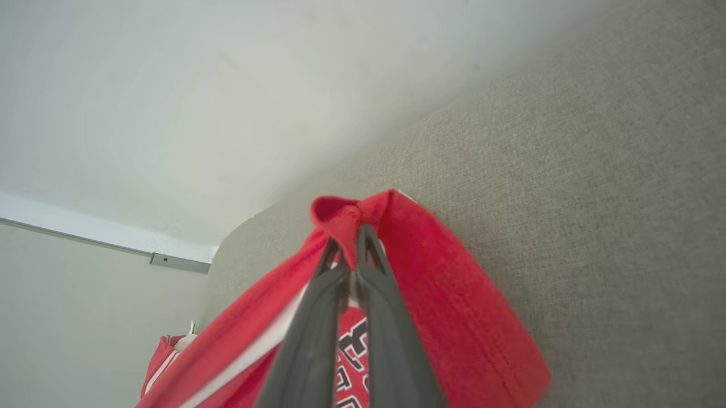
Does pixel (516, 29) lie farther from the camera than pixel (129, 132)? no
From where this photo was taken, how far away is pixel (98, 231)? around 82.8 cm
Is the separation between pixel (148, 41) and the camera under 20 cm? no
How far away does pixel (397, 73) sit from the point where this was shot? around 34.4 cm
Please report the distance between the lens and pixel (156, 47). around 32.0 cm
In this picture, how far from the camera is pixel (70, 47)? around 31.9 cm
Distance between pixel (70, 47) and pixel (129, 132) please around 16.5 cm
